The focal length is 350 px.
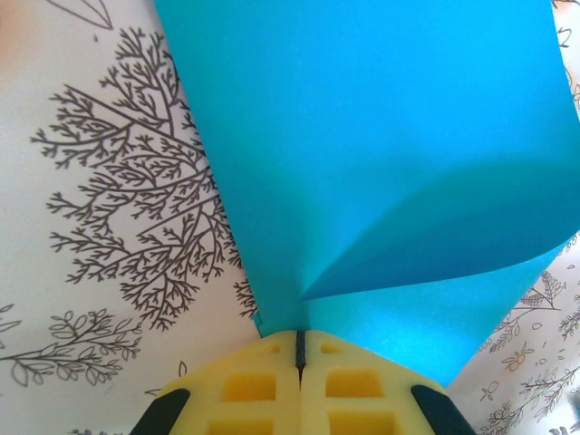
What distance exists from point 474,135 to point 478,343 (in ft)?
0.239

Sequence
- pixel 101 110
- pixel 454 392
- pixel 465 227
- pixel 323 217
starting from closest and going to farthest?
pixel 101 110, pixel 323 217, pixel 465 227, pixel 454 392

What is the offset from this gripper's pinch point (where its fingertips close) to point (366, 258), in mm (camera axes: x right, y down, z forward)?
(18, -24, 0)

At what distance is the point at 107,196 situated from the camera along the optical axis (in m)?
0.066

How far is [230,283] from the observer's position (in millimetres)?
81

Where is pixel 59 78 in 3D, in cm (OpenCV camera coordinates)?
(-3.9, -2.3, 5.8)

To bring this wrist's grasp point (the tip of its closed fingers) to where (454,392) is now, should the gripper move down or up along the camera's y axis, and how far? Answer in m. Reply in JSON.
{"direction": "down", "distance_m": 0.032}

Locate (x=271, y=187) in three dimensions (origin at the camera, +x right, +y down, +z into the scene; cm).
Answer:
(-0.5, -0.7, 7.8)

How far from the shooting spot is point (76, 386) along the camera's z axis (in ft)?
0.241

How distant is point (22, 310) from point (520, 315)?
15.7cm

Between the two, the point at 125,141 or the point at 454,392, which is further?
the point at 454,392

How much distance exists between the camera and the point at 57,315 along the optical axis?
0.068 m

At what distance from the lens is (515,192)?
110mm

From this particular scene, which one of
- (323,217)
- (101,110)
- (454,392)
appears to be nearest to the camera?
(101,110)

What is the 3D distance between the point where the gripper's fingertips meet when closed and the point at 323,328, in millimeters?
8

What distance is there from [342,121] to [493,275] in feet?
0.261

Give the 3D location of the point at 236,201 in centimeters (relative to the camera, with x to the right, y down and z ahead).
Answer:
(-1.2, -0.4, 7.6)

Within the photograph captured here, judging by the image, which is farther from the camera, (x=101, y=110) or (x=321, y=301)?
(x=321, y=301)

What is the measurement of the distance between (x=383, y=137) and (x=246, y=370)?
0.061 m

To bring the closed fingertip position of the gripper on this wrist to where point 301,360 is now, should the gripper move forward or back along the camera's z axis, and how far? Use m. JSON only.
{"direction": "back", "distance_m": 0.021}

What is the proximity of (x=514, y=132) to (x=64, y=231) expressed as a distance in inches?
4.61

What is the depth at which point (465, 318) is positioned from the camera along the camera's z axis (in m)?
0.118

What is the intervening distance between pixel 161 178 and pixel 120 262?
0.062 feet

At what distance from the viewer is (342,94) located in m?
0.079

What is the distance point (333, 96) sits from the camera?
78 mm

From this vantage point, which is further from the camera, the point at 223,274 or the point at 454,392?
the point at 454,392

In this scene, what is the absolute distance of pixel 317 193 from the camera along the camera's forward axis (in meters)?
0.083
